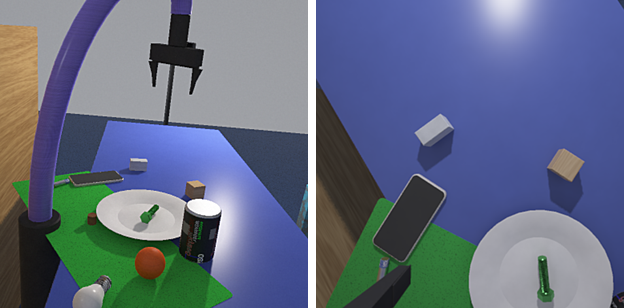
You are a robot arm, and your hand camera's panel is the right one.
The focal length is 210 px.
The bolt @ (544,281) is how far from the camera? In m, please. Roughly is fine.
0.34

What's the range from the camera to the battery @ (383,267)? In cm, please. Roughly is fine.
40

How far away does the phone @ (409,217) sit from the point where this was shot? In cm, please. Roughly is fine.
40

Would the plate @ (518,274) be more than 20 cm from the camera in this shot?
Yes.

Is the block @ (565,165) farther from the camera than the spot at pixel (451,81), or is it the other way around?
spot at pixel (451,81)

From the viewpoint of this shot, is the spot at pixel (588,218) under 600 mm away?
Yes.

